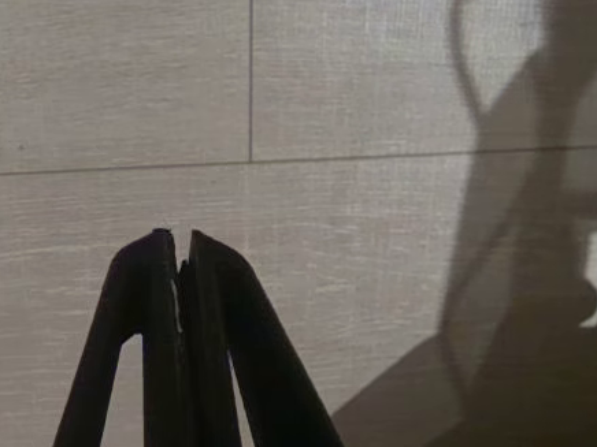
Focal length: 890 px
Looking through the camera, pixel <310, 267> is about 467 mm away.
From the lens, pixel <334, 228> is about 463 mm away.
The estimated depth of pixel <549, 401> from the camera is 518 mm.
